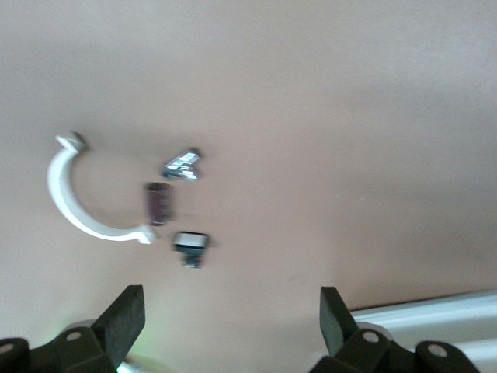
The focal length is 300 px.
how much do we translate the arm in the plane perpendicular to the gripper's axis to target the white curved clamp at (77, 205)
Use cm. Format: JSON Use signs: + is left and up.
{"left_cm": 27.0, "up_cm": 0.9}
Along the viewing direction, how far away is the white curved clamp at (77, 205)? Use cm. Format: JSON
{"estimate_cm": 48.1}
